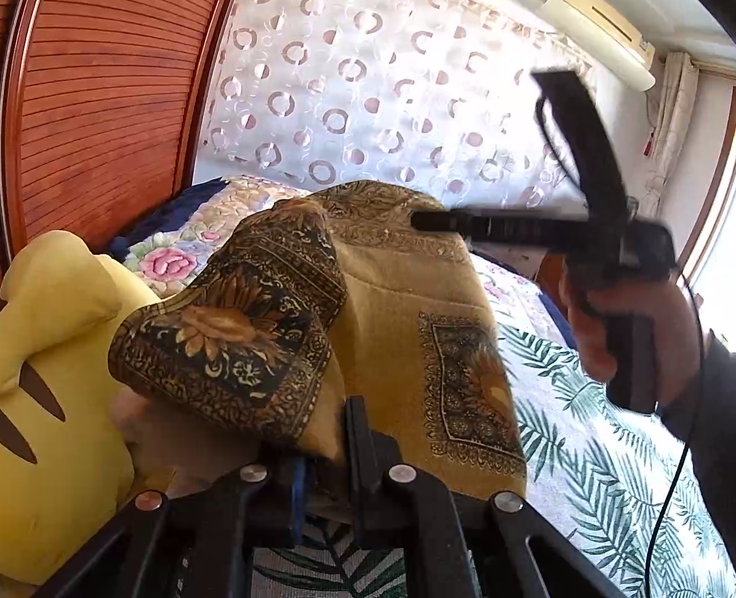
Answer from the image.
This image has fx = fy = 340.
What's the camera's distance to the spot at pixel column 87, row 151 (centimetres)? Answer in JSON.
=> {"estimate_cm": 44.4}
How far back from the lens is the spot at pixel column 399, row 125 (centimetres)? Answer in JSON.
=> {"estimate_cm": 167.0}
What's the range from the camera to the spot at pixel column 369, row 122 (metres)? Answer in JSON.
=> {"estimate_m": 1.655}
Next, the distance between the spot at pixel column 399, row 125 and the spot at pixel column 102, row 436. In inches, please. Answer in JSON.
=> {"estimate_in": 72.1}
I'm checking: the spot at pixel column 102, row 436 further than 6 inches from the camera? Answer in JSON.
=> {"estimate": true}
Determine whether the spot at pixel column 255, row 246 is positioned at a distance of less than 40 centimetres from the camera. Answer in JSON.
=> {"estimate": true}
